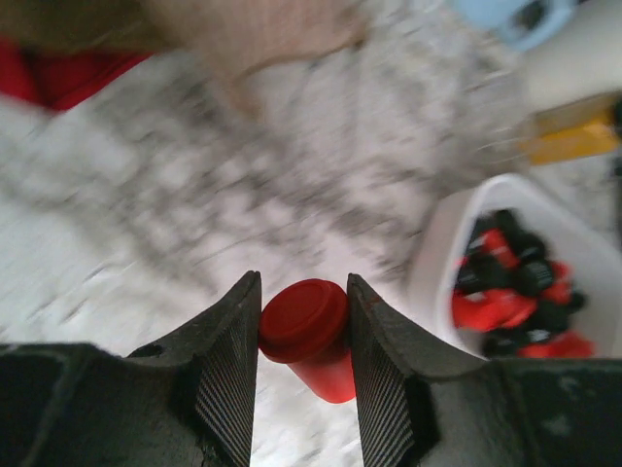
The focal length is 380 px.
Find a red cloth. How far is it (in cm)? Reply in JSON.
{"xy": [51, 82], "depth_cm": 23.7}
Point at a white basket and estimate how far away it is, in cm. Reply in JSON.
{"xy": [577, 245], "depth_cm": 38.6}
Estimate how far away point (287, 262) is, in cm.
30.7
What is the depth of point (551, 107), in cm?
40.4
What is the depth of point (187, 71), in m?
0.277
